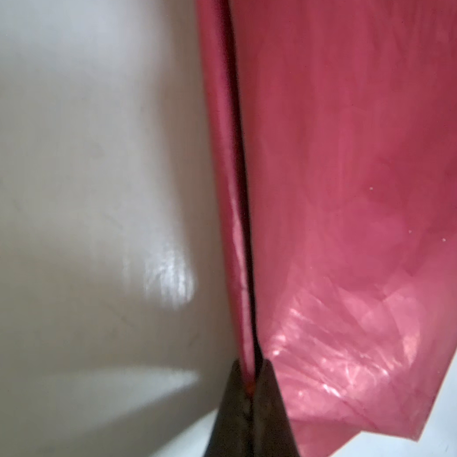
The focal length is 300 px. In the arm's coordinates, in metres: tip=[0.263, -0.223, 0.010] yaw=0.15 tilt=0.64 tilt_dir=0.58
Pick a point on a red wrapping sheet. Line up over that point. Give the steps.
Red wrapping sheet: at (393, 55)
Going straight down, the gripper lands at: (243, 371)
Error right in the picture ≈ 0.044 m
Error up in the picture ≈ 0.092 m
Picture right, in the arm's axes = (cos(yaw), sin(yaw)) = (cos(0.15), sin(0.15)) = (0.989, 0.149)
Picture up, in the arm's axes = (-sin(yaw), cos(yaw)) = (-0.149, 0.989)
Move = error right · picture right + error up · picture up = 0.044 · (0.989, 0.149) + 0.092 · (-0.149, 0.989) = (0.030, 0.098) m
New position = tip + move = (0.263, -0.223) + (0.030, 0.098) = (0.293, -0.125) m
Distance to move = √(0.030² + 0.098²) = 0.102 m
Lined up before the move (within 0.02 m)? 0.102 ≥ 0.02, so no
